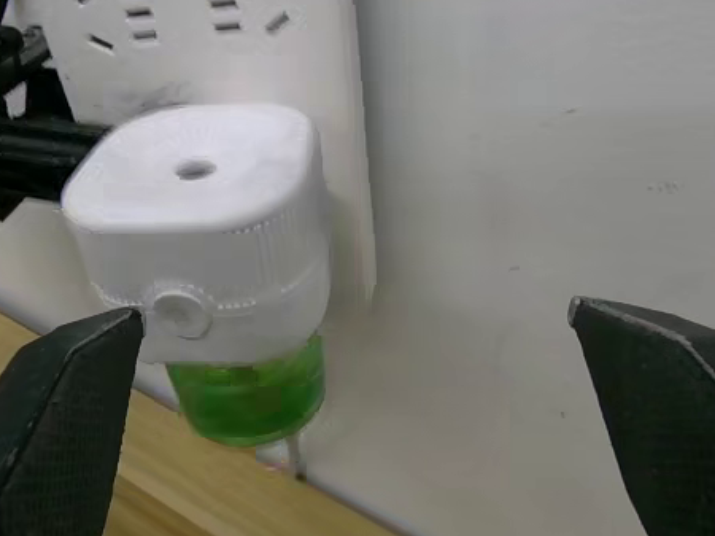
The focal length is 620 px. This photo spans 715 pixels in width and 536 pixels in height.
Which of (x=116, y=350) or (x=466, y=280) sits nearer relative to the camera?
(x=116, y=350)

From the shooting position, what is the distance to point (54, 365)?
0.071m

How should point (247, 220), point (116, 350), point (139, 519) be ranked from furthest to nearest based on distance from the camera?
point (139, 519)
point (247, 220)
point (116, 350)

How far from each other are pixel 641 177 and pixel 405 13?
3.28 inches

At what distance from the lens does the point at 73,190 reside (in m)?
0.145

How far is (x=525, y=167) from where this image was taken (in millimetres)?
196

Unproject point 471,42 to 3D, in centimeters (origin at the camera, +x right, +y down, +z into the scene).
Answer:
(3.3, -6.6, 18.1)

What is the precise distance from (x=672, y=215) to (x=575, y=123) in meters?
0.039

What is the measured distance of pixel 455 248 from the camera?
22.2 centimetres

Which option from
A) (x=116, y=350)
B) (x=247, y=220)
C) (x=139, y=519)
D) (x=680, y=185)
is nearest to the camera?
(x=116, y=350)

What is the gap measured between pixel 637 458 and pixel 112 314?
7.8 centimetres

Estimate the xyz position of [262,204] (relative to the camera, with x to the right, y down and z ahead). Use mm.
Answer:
(-21, -14, 136)

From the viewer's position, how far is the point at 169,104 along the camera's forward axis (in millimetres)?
193

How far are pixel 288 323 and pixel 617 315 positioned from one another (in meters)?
0.082

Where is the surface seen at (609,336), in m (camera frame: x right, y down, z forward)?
(0.038, 0.010, 0.096)

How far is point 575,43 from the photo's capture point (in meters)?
0.171

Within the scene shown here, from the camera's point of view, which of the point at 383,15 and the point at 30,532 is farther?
the point at 383,15

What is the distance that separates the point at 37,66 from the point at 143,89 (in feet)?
0.156

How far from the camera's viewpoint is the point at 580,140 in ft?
0.605

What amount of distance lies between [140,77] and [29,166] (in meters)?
0.045

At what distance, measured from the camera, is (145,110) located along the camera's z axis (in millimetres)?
197

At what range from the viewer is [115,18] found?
182mm

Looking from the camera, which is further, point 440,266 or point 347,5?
point 440,266
